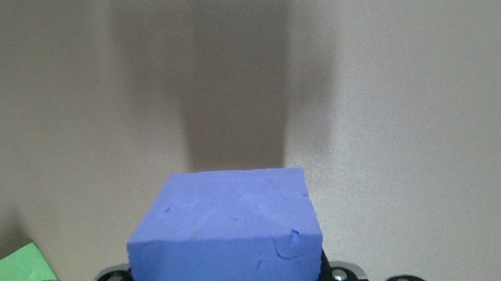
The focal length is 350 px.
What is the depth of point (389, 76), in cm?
22.7
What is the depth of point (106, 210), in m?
0.249
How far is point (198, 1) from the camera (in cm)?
22.9
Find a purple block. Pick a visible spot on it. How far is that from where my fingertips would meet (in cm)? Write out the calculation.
Where the fingertips would meet: pixel (236, 240), depth ≈ 16.4 cm
Purple block: pixel (224, 249), depth ≈ 10.7 cm
Ahead = object depth - fingertip depth = 10.7 - 16.4 = -5.7 cm
Right of the fingertips ≈ 0.0 cm
Down from the fingertips ≈ -1.8 cm
Distance = √(ahead² + right² + down²) = √((-5.7)² + 0.0² + (-1.8)²) = 6.0 cm
